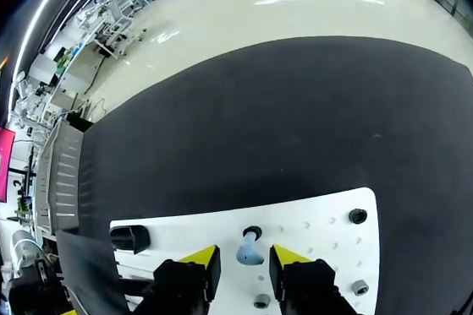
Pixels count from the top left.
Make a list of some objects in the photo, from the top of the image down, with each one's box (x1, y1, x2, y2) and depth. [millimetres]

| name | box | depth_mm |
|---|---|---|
| light blue plastic part | [236, 232, 264, 266] | 103 |
| gray metal nut | [351, 280, 369, 296] | 101 |
| gray metal nut | [254, 294, 271, 309] | 116 |

